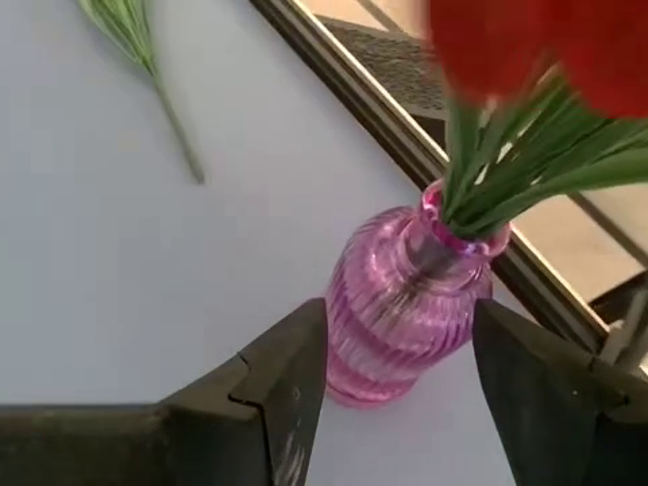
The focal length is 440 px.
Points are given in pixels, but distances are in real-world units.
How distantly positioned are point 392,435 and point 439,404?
0.031m

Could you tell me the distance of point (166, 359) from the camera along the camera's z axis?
21.2 centimetres

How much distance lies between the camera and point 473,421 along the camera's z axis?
22.2 cm

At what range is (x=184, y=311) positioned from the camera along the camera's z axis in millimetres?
225

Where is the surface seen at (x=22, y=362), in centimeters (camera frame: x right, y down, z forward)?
(-13.1, 5.2, 20.0)

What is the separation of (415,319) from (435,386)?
0.337 ft

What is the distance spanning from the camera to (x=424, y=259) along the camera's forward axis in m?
0.134

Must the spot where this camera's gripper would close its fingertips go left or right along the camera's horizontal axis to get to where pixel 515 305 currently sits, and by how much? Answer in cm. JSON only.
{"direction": "right", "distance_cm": 10.0}

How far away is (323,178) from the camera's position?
0.289m

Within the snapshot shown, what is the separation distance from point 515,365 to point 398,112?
269 mm

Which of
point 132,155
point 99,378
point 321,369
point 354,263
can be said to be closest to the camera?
point 321,369

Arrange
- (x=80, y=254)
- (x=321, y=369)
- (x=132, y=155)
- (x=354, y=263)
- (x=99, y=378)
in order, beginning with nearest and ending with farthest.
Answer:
(x=321, y=369)
(x=354, y=263)
(x=99, y=378)
(x=80, y=254)
(x=132, y=155)

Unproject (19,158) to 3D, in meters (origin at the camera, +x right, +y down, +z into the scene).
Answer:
(-0.168, -0.047, 0.255)

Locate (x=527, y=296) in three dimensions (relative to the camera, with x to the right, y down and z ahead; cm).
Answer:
(13.1, 3.4, 26.9)

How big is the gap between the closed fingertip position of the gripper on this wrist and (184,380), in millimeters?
139

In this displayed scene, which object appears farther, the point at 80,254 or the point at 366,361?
the point at 80,254

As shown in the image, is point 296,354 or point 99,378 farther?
point 99,378

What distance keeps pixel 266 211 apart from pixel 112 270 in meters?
0.088

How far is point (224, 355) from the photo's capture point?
0.713 ft

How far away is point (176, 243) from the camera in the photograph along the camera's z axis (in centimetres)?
24.5

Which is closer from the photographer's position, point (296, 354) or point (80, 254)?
point (296, 354)

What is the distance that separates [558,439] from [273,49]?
0.349m

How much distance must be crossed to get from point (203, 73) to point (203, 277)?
0.164 meters

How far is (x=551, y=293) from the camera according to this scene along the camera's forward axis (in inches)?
10.42

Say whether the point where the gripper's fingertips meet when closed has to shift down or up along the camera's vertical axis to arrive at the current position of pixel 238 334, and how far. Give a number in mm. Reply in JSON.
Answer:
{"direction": "down", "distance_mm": 27}

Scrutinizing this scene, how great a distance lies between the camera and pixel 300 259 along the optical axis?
253 mm

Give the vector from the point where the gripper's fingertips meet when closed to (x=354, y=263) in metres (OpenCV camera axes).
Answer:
(-0.009, -0.012, 0.048)
